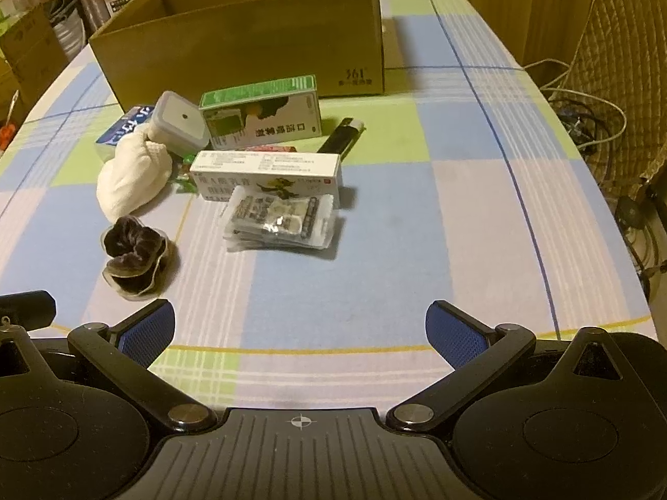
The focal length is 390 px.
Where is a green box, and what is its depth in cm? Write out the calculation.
Position in the image: (271, 111)
Endpoints: (206, 122), (318, 104)
Size in the image = sqrt((318 - 206)^2 + (122 - 104)^2) = 113 px
True size: about 11.1 cm
Depth = focal length * true size / size in the image = 390 * 11.1 / 113 = 38.3 cm
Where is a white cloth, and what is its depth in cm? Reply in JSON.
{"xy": [137, 174], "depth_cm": 33.5}
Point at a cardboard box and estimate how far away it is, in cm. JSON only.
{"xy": [271, 16], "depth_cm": 35.1}
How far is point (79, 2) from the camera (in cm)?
138.9
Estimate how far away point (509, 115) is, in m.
0.37
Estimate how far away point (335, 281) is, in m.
0.28
